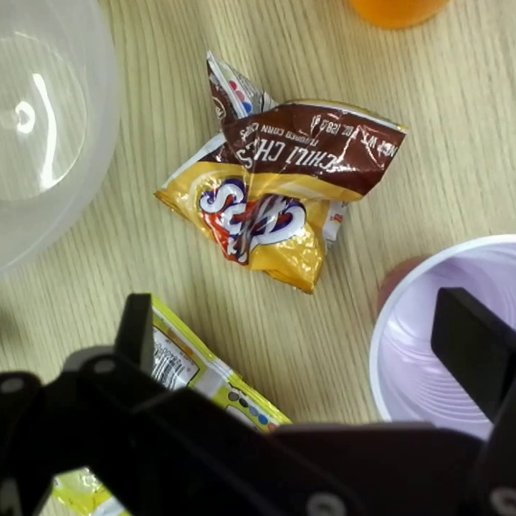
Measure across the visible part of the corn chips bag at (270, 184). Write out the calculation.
Physical size ≈ 9.0 cm
Edge pixels: (239, 264), (304, 101)
Size in pixels = √((304 - 239)² + (264 - 101)²) = 175 px
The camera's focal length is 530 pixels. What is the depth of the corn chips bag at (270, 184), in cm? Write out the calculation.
Depth = focal length · physical size / size in pixels = 530 · 9.0 / 175 = 27.3 cm
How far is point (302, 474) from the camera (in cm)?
7.6
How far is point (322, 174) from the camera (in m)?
0.246
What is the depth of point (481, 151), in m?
0.288
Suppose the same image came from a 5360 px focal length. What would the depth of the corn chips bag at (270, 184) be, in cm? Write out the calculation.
Depth = focal length · physical size / size in pixels = 5360 · 9.0 / 175 = 275.7 cm
